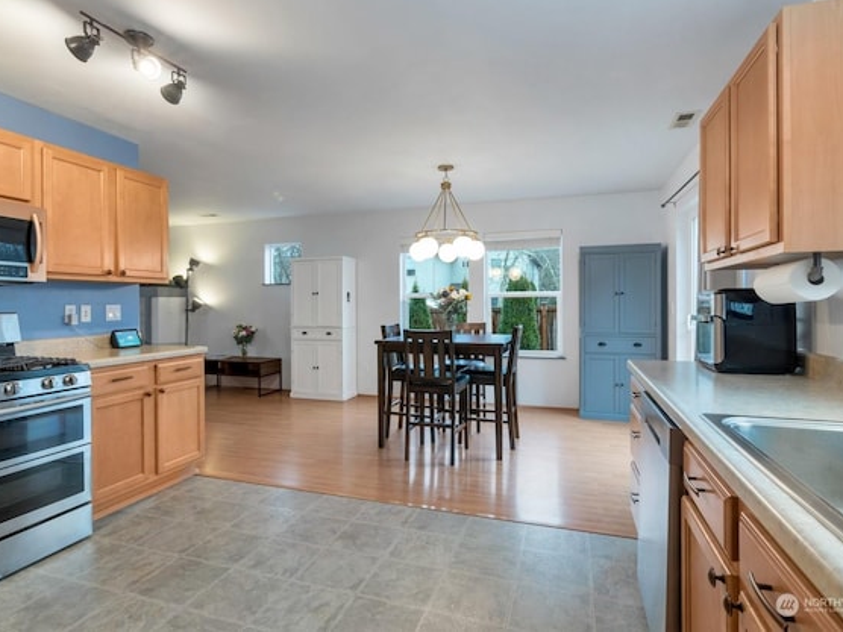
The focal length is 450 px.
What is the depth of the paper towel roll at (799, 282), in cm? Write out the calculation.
Edges: (752, 285), (842, 278)
Real span ≈ 31.1 cm
Span in pixels = √((842 - 752)² + (285 - 278)²) = 90 px
Distance from the camera = focal length · real span / span in pixels = 450 · 31.1 / 90 = 155.5 cm
